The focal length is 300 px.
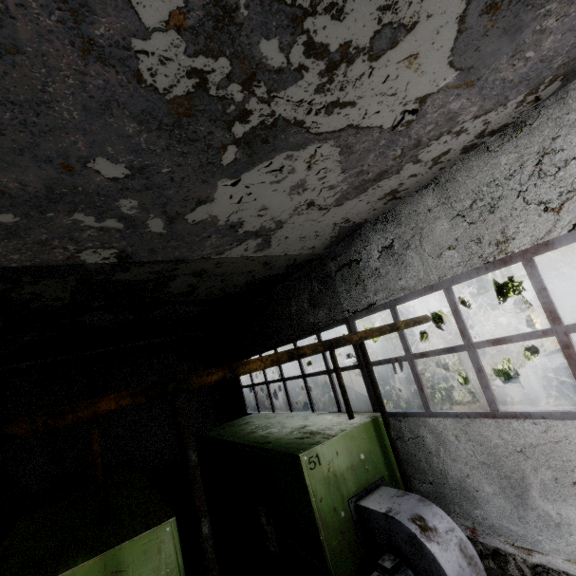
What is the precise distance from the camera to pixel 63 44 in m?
2.10

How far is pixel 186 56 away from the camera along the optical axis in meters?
2.40

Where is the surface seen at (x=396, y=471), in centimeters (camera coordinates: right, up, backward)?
(202, -344, -563)

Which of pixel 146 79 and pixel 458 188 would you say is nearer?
pixel 146 79

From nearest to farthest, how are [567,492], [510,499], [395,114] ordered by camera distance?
[395,114]
[567,492]
[510,499]

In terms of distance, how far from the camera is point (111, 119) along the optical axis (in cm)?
273

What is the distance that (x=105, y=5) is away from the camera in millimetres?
1968

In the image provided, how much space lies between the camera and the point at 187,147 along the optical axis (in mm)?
3295

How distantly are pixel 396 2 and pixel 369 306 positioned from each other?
5511 mm

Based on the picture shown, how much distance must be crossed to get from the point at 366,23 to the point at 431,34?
2.34 ft

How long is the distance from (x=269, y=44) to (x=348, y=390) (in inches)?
713

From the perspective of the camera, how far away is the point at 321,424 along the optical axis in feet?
20.8

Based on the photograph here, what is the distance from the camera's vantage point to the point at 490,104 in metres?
4.03

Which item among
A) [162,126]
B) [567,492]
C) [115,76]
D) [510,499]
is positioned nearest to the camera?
[115,76]

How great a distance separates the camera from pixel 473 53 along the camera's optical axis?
3.15m

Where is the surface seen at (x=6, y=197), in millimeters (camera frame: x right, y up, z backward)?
(-3033, 965, -3266)

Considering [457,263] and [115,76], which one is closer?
[115,76]

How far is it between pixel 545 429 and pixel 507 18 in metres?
5.27

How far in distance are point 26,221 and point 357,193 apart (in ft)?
15.8

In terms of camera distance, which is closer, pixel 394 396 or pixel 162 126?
pixel 162 126

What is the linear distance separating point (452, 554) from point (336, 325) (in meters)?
5.01

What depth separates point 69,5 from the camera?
1.92 m

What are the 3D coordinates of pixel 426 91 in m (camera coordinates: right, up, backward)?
(1.56, 2.21, -3.48)
